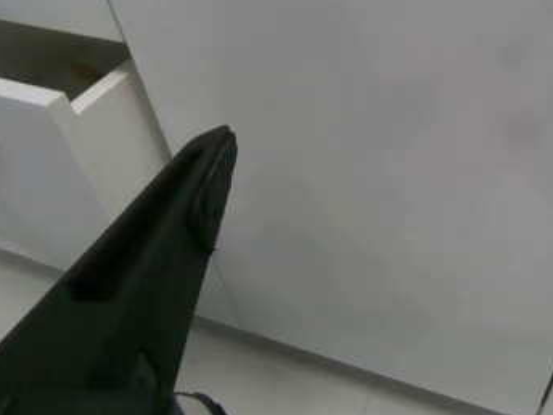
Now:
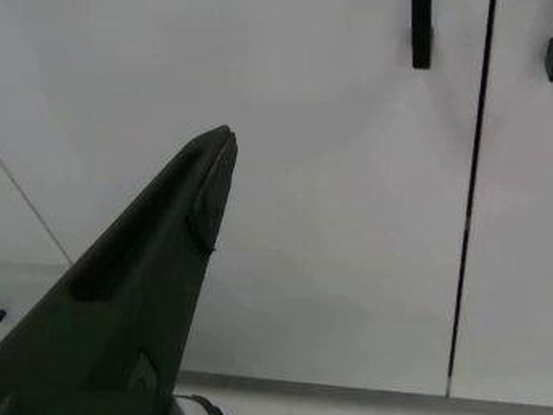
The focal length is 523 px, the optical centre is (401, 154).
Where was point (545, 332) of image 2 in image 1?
out of view
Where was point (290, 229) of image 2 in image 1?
[414, 230]
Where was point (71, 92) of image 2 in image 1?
[235, 68]
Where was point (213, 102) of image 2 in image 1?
[369, 95]
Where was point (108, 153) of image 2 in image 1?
[256, 130]
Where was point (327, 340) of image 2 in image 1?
[423, 342]
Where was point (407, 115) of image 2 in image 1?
out of view
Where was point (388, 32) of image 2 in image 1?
out of view
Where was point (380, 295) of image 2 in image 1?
[489, 309]
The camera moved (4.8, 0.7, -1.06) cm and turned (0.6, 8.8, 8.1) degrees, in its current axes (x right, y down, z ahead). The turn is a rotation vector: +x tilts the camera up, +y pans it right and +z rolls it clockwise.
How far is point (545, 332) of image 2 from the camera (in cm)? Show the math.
Match in image 1: out of view, so can't triangulate
Depth by eye ≈ 53.4 cm
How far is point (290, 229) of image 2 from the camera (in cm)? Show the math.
Match in image 1: (414, 230)
Lens distortion: small
With the camera's turn undone = (414, 230) rotated by (-0.6, -8.8, -8.1) degrees = (345, 239)
Disparity in x = 345 - 290 = 55 px
Pixels from centre = 345 - 401 = -56 px
Depth = (focal length × move right - pixels from centre × move ahead) / disparity = (523 × 4.8 - (-56) × (-1.06)) / 55 = (2510.4 - 59.36) / 55 = 2451.04 / 55 = 44.6 cm
